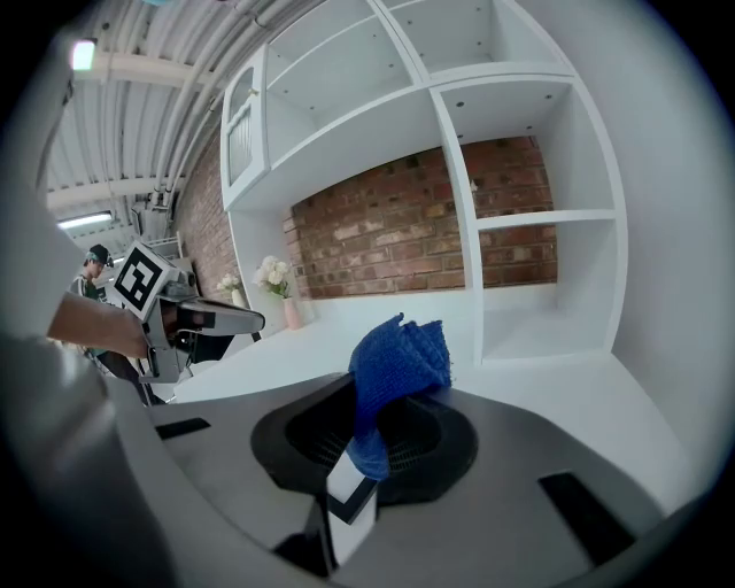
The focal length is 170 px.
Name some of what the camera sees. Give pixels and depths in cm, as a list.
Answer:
- cloth (396, 365): 7.6 cm

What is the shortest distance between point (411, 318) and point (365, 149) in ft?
1.69

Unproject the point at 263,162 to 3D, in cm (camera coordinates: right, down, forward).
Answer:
(-27.2, -33.0, 35.1)

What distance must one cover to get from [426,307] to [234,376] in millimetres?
599

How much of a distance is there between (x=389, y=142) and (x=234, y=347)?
134.7 centimetres

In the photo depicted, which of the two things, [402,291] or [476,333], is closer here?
[476,333]

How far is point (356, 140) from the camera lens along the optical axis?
1.093 feet

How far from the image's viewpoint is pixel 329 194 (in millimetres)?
661

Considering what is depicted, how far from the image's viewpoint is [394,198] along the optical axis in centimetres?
55.8

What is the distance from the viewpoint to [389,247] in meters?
0.62

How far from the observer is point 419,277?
60.0 centimetres

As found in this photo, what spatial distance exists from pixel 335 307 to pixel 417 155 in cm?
63.0

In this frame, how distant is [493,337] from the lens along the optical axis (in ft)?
1.07

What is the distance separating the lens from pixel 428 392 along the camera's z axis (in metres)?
0.07

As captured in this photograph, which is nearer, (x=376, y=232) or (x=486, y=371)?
(x=486, y=371)

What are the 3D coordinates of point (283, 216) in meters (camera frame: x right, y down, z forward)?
(-0.440, -0.377, 0.806)

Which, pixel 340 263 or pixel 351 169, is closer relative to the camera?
pixel 351 169

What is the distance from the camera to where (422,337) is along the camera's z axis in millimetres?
83
